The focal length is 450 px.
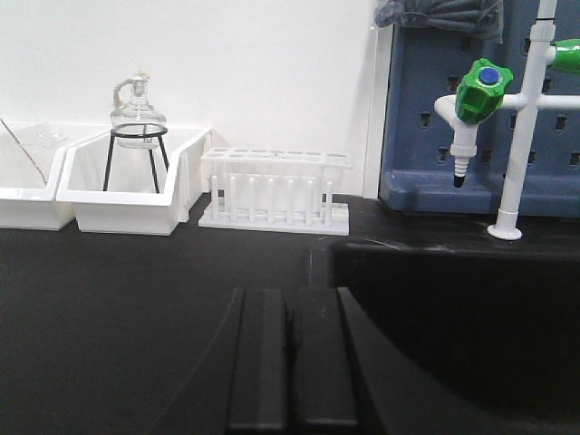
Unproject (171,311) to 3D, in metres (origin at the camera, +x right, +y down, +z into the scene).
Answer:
(-0.116, 0.111, 0.444)

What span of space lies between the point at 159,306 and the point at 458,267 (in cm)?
41.1

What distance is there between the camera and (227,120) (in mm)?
805

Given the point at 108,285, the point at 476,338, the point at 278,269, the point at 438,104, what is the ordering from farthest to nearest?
the point at 476,338, the point at 438,104, the point at 278,269, the point at 108,285

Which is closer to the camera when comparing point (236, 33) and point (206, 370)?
point (206, 370)

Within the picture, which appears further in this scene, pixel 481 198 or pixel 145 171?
pixel 145 171

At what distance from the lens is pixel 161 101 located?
80.1cm

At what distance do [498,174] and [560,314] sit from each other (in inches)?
9.21

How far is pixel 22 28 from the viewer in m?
0.768

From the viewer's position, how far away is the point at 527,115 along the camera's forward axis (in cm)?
59.1

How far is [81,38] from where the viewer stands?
0.768 m

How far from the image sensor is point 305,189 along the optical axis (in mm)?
688

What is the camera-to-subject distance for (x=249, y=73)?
0.773 metres

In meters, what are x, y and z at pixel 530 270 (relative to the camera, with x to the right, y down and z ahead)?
(0.334, 0.098, 0.622)

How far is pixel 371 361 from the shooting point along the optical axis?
0.273ft

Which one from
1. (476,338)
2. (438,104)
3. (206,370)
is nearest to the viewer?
(206,370)

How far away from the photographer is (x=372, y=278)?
0.663 metres

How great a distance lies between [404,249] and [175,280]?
0.324 meters

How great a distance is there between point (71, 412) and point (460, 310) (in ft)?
1.724

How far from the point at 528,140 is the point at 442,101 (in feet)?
0.425

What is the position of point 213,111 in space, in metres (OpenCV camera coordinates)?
(-0.134, -0.159, 0.800)

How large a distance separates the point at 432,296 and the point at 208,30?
554mm

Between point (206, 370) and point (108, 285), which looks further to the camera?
point (108, 285)
